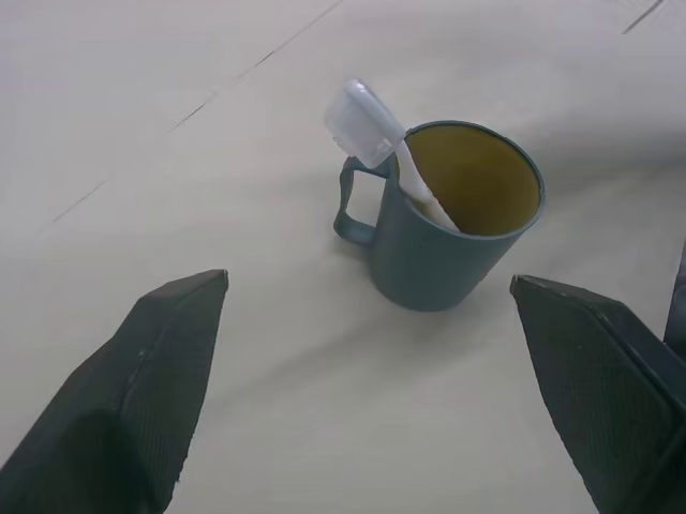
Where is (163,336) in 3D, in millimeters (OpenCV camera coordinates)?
(-28, 12, 66)

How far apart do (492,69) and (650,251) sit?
0.217 metres

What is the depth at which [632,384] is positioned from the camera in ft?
0.206

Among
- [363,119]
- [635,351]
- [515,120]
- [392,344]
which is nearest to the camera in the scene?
[635,351]

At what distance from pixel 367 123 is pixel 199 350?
0.130 metres

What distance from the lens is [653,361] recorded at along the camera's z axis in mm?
62

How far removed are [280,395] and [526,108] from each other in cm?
32.2

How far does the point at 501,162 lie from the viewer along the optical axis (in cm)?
22.4

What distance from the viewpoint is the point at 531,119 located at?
0.368 m

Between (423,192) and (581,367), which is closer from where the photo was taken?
(581,367)

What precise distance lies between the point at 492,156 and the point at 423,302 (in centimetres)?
9.2

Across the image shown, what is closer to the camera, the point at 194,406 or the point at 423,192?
the point at 194,406

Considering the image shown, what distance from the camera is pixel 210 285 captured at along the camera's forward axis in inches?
3.57

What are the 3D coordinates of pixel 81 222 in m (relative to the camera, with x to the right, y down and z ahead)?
(-0.182, -0.025, 0.292)

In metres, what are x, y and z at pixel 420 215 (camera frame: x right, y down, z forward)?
(0.036, -0.020, 0.198)

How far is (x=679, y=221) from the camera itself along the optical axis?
320mm

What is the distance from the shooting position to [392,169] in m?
0.201

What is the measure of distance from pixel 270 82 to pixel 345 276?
0.681ft

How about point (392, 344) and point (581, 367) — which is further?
point (392, 344)

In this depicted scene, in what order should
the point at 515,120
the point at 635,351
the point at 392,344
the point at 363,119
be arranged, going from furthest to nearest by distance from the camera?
the point at 515,120 > the point at 392,344 > the point at 363,119 > the point at 635,351

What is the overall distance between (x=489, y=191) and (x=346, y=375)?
0.132m

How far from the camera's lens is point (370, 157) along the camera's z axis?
193 mm

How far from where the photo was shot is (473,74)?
0.396m
